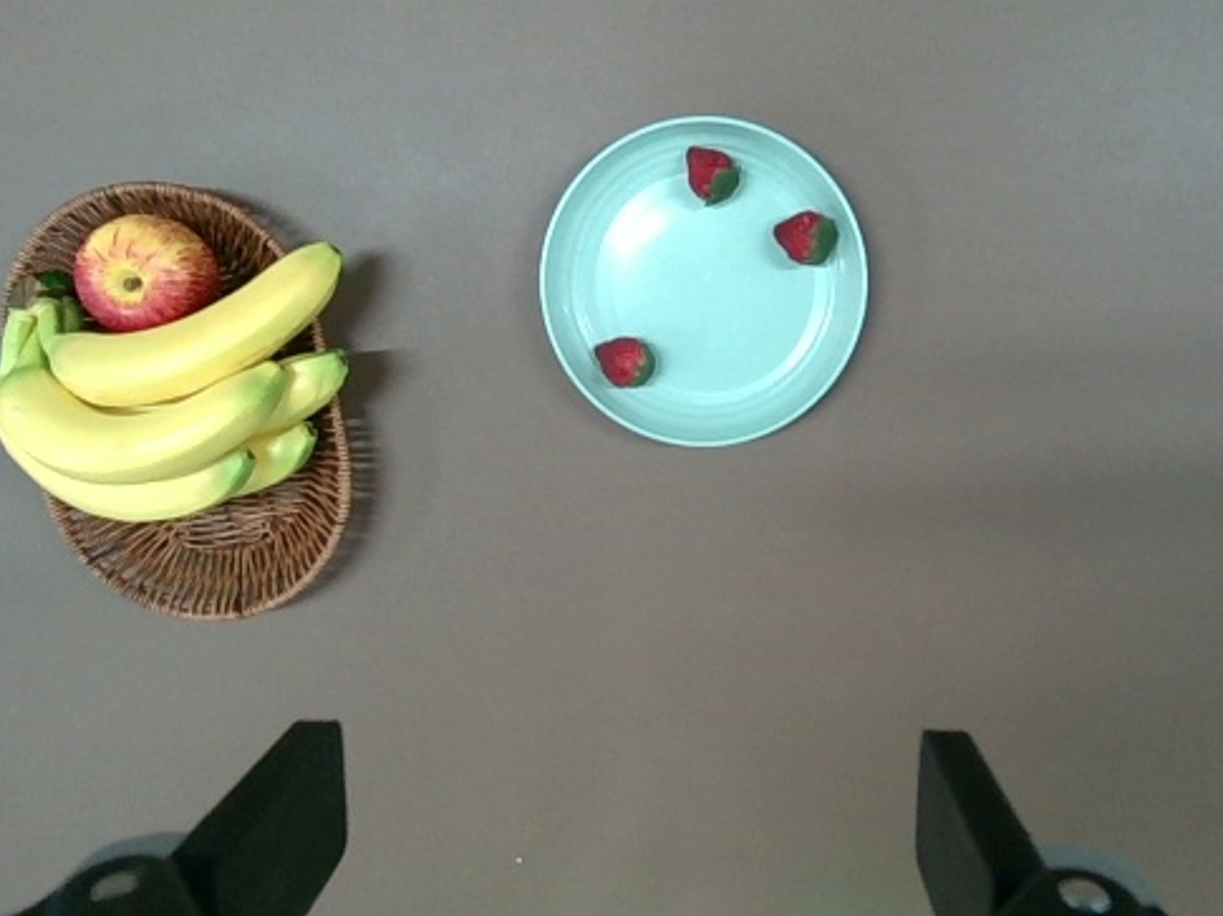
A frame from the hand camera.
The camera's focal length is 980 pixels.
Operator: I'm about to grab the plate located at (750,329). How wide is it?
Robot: 0.198 m
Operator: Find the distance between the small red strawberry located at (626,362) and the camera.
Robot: 0.598 m
